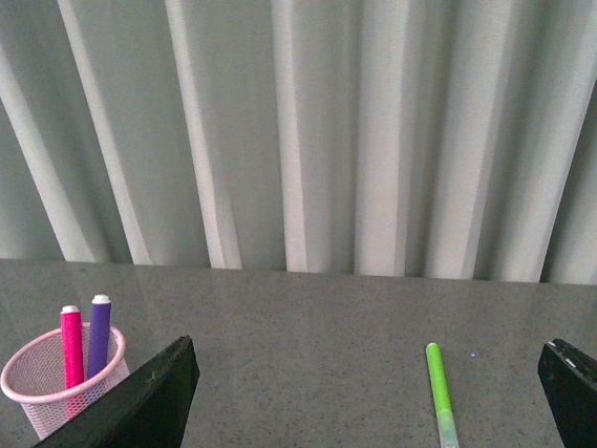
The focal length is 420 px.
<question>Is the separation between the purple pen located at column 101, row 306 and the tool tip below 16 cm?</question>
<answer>no</answer>
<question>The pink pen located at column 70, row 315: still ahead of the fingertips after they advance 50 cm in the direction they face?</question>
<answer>no</answer>
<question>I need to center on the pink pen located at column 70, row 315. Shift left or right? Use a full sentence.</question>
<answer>In this image, the pink pen located at column 70, row 315 sits on the gripper's left.</answer>
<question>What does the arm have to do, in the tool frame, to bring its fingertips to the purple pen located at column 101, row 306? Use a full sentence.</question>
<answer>Using the gripper's own axes, the move from the fingertips to the purple pen located at column 101, row 306 is 20.2 cm left, 14.5 cm down and 21.0 cm forward.</answer>
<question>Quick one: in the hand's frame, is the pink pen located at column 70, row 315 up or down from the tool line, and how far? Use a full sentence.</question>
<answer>The gripper's vertical error to the pink pen located at column 70, row 315, expressed in its own frame, is 15.3 cm down.</answer>
